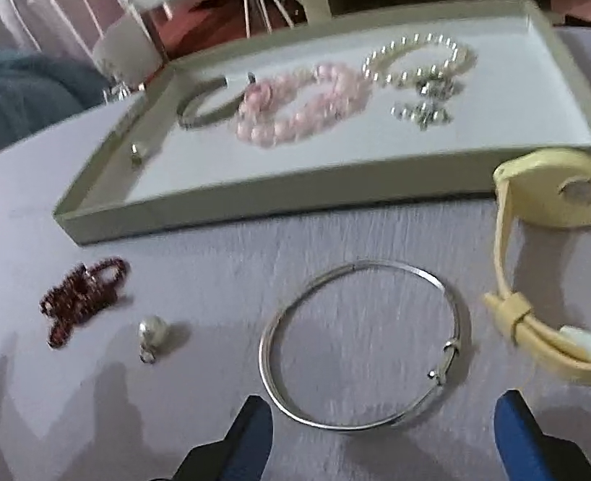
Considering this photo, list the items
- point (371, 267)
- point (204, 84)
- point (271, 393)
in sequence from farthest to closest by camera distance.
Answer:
point (204, 84) > point (371, 267) > point (271, 393)

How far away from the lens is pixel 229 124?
29.3 cm

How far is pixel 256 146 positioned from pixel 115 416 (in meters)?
0.166

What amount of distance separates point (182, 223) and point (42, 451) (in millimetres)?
134

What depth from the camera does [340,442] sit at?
0.422 feet

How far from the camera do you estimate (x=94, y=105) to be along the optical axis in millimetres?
1117

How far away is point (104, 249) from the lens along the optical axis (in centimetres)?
25.0

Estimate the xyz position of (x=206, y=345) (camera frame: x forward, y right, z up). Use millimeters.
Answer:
(174, -37, -41)

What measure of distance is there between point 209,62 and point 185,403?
29.2cm

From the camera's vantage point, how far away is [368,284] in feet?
0.546

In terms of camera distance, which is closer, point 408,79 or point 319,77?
point 408,79

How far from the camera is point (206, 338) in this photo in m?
0.177

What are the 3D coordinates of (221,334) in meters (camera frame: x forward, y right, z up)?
(0.176, -0.031, -0.037)

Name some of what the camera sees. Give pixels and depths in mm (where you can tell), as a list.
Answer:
- thin silver hoop bangle (364, 347)
- pearl bracelet (422, 61)
- cream watch (566, 282): 136 mm
- pink bead bracelet (306, 108)
- grey tray (270, 202): 201 mm
- pearl earring (154, 336): 179 mm

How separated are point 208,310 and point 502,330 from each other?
118 mm

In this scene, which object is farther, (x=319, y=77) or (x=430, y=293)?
(x=319, y=77)

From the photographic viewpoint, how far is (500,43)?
266 mm

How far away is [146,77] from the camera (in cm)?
65.7
